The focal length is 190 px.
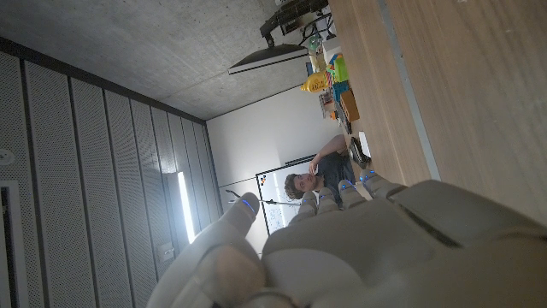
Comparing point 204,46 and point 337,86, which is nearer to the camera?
point 337,86

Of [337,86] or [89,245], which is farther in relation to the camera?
[89,245]

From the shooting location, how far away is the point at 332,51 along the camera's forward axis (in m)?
0.688

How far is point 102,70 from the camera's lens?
4.422 feet

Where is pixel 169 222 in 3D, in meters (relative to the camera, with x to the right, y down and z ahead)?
(-0.926, 0.482, 1.675)

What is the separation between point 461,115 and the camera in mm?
158

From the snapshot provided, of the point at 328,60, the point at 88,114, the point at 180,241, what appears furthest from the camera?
the point at 180,241

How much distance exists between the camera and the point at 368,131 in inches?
17.56

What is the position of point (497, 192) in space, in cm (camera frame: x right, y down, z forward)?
(16.8, 2.0, 14.2)

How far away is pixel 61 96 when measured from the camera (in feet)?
3.776

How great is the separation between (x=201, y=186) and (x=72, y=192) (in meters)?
1.148

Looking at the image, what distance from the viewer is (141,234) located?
1415mm

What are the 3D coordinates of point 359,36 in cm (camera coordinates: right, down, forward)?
(15.8, -21.7, 35.1)

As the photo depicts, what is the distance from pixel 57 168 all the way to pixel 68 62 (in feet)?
2.139

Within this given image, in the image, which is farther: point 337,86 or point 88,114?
point 88,114

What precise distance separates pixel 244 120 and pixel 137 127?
118.3 cm

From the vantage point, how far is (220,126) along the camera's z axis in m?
2.557

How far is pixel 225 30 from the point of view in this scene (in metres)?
1.284

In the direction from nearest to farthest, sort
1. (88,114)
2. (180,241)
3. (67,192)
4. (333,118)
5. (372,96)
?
(372,96) → (67,192) → (88,114) → (180,241) → (333,118)

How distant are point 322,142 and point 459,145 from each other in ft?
6.755

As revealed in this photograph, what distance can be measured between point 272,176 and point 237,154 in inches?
25.36

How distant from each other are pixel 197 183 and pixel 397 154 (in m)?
2.124

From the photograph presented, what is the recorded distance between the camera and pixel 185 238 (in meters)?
1.680
